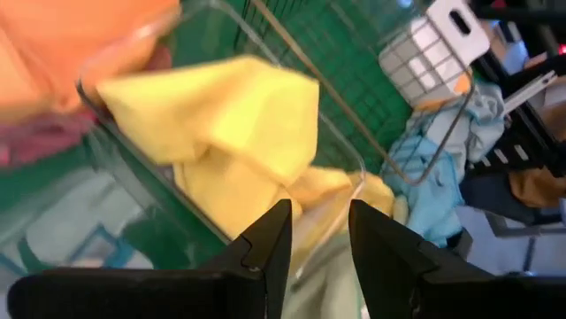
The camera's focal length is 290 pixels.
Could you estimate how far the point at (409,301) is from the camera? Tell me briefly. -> About 6.0 cm.
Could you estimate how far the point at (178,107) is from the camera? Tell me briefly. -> About 23.6 cm.
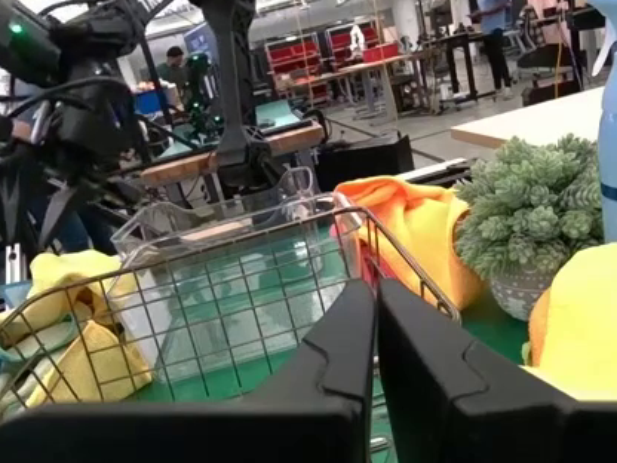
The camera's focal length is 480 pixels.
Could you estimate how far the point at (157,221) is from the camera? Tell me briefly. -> About 52.7 cm.
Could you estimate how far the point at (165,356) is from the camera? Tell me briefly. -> About 44.3 cm.
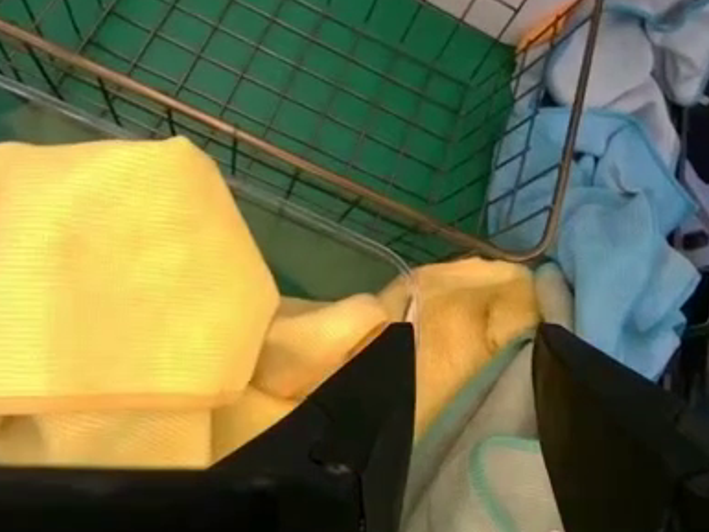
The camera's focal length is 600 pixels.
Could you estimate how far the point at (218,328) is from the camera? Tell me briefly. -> About 22.4 cm.
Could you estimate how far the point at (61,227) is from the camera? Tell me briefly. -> About 19.5 cm.
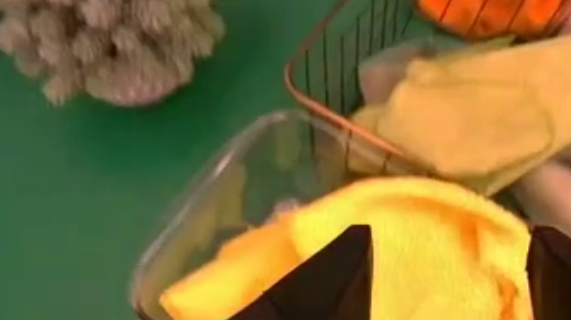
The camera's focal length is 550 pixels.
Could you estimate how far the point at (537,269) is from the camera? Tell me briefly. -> About 9.0 cm.
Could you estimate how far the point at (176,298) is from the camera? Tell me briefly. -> About 32.7 cm.
